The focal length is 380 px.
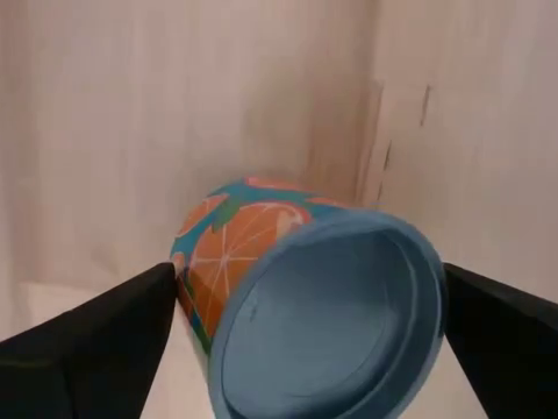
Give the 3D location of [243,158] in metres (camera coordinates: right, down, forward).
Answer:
(-0.013, -0.019, 0.143)

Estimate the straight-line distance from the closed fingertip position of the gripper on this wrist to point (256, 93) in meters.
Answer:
0.069

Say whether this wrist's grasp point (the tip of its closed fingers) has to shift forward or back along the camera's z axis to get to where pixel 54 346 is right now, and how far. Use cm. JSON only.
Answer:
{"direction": "back", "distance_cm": 4.9}

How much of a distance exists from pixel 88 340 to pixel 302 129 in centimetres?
10.1

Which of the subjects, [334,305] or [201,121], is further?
[201,121]

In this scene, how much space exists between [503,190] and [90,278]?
16.8cm

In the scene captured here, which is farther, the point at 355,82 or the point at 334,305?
the point at 355,82

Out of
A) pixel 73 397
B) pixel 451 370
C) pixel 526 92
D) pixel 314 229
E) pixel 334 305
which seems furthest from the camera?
pixel 451 370

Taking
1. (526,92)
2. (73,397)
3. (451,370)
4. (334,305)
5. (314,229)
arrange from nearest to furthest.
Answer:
(73,397)
(314,229)
(334,305)
(526,92)
(451,370)

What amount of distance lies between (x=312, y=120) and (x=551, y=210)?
0.097 meters

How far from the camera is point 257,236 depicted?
0.089 m

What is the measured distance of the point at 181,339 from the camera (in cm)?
16.2

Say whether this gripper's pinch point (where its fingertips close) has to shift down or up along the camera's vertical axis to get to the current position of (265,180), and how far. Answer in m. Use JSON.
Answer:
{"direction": "up", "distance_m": 0.029}

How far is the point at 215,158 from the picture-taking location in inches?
5.64

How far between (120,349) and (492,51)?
145 millimetres

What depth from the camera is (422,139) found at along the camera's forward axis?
0.139 meters

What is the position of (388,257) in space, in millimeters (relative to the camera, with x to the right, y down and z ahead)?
(29, 13, 101)

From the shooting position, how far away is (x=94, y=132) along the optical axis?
14.2cm

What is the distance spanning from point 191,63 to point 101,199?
6.3cm

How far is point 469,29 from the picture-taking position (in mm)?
130

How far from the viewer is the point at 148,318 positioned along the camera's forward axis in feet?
0.282

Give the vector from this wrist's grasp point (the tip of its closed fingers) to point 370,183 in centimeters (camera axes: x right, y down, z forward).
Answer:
(2.5, -2.9, 3.4)

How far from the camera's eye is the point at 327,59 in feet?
0.438

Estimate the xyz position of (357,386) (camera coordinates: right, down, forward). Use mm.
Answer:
(23, 52, 110)

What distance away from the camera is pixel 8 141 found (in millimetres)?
144
